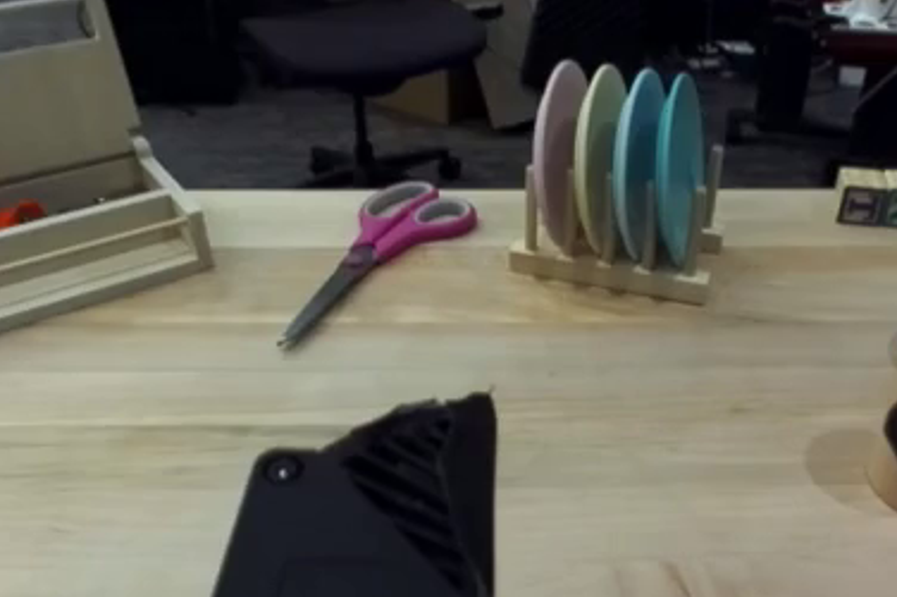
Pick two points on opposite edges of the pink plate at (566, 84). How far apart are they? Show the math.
Physical span ≈ 10.2 cm
Opposite edges: (548, 233), (565, 59)
Apparent span = sqrt((565 - 548)^2 + (233 - 59)^2) = 175 px
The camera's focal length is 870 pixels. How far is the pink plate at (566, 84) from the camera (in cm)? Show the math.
Depth = focal length * physical span / apparent span = 870 * 10.2 / 175 = 50.7 cm
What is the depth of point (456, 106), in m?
2.923
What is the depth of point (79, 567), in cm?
37.0
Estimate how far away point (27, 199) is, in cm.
58.2
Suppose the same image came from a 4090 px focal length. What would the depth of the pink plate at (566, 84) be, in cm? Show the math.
Depth = focal length * physical span / apparent span = 4090 * 10.2 / 175 = 238.4 cm
